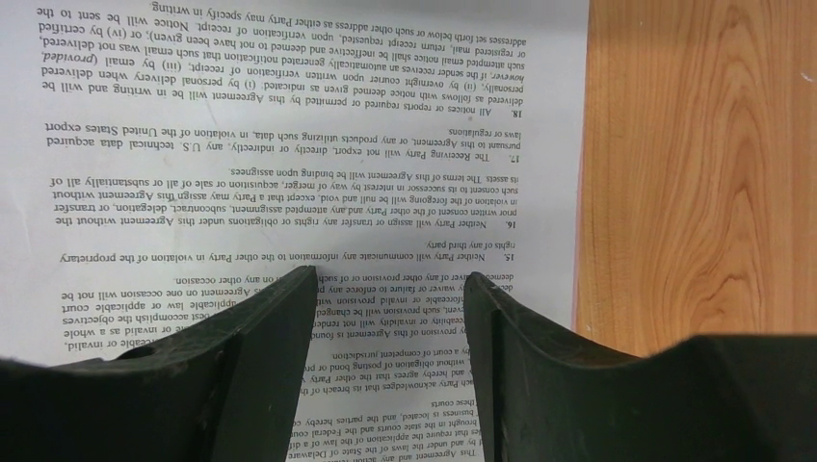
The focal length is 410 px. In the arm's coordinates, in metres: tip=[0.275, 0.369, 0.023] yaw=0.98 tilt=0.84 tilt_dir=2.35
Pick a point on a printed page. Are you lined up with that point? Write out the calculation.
Printed page: at (248, 139)
Going straight down, the gripper lands at: (384, 275)
Offset right in the image ≈ -0.048 m
Offset up in the image ≈ 0.051 m
Image right, in the arm's axes = (cos(yaw), sin(yaw)) = (cos(0.98), sin(0.98)) = (0.557, 0.830)
Image up, in the arm's axes = (-sin(yaw), cos(yaw)) = (-0.830, 0.557)
Move = offset right * image right + offset up * image up = -0.048 * (0.557, 0.830) + 0.051 * (-0.830, 0.557) = (-0.069, -0.011) m
Goal = tip + move = (0.275, 0.369) + (-0.069, -0.011) = (0.206, 0.358) m
Distance to move = sqrt((-0.069)^2 + (-0.011)^2) = 0.070 m
Lined up (within 0.02 m)? 0.070 >= 0.02, so no
